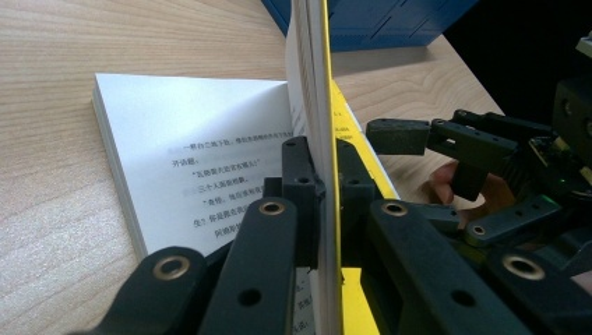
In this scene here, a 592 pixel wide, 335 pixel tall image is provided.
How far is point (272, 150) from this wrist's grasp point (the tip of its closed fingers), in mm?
51

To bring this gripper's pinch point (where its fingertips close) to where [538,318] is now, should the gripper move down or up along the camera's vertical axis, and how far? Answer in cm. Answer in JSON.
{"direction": "down", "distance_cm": 1.6}

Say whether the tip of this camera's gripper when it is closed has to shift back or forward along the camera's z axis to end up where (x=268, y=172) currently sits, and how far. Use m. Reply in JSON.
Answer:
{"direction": "forward", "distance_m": 0.036}

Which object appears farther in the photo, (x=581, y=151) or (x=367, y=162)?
(x=367, y=162)

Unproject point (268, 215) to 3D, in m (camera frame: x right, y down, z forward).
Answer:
(-0.007, 0.012, 0.074)

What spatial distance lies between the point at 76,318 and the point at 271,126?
11.3 cm

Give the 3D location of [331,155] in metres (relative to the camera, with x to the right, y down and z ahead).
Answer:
(0.010, -0.003, 0.086)

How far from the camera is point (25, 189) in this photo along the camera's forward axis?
0.105 metres

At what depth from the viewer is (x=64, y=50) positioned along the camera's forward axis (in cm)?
13.5

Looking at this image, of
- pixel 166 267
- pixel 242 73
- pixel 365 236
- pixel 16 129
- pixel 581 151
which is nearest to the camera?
pixel 166 267

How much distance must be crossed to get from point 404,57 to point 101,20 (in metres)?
0.291

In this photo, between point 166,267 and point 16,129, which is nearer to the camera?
point 166,267

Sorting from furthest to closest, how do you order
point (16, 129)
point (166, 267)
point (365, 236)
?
point (16, 129) → point (365, 236) → point (166, 267)

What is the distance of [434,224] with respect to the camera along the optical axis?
138 mm

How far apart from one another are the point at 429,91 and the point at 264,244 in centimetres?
32.6

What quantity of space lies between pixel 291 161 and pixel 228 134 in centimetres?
5.7

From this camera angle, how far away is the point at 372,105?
0.253m

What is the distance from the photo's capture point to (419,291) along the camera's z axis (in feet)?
0.168

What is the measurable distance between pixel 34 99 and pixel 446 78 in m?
0.402

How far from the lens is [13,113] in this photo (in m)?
0.114

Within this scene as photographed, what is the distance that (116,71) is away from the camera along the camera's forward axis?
143 millimetres

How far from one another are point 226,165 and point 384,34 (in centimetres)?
22.4

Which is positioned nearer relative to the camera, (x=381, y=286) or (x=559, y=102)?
(x=381, y=286)

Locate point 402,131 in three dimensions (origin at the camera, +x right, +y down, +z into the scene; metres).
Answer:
(0.070, -0.024, 0.200)

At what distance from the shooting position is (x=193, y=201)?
4.81 inches

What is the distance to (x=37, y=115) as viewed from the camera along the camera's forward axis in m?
0.117

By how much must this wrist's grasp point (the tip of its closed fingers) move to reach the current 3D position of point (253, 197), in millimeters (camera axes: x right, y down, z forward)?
(-29, 6, 25)
